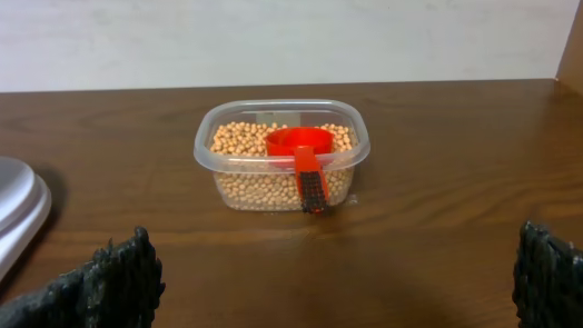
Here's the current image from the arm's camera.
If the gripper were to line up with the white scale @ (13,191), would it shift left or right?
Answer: left
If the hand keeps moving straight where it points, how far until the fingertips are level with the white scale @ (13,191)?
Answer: roughly 19.2 cm
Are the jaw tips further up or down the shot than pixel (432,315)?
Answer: up
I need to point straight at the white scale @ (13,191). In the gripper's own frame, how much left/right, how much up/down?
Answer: left by 27.9 cm and down by 10.2 cm
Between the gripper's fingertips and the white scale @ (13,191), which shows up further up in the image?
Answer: the white scale @ (13,191)
